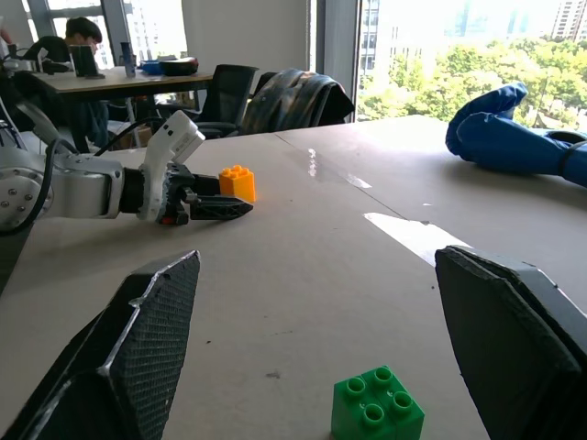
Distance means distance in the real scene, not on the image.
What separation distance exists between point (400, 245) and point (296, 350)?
0.554 ft

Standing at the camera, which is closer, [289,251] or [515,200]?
[289,251]

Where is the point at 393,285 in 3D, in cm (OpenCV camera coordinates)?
(8.7, 5.1, 30.1)

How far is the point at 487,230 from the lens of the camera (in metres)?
0.379

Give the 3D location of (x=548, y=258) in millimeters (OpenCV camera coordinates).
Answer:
(239, 31, 329)

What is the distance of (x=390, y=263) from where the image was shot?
33.1 centimetres

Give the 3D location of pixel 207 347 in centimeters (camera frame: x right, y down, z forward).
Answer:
(-5.4, 8.4, 24.6)

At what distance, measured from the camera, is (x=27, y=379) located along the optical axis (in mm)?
225

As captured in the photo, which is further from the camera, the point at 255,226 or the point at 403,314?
the point at 255,226

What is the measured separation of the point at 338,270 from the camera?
0.322m

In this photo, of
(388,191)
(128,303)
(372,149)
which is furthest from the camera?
(372,149)

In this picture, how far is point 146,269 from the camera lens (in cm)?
8.2

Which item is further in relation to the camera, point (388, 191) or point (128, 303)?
point (388, 191)

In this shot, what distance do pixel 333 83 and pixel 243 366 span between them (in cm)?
89.6

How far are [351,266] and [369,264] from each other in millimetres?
16

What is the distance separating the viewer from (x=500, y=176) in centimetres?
51.7

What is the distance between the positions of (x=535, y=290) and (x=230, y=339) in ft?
0.702

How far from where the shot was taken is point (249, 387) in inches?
8.57

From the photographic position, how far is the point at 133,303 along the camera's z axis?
0.068m

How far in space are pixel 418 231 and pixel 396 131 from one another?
44.9cm

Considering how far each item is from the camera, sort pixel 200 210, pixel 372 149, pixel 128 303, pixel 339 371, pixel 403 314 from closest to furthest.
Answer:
pixel 128 303
pixel 339 371
pixel 403 314
pixel 200 210
pixel 372 149

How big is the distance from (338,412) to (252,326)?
10.0 cm

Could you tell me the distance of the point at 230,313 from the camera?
0.276 metres
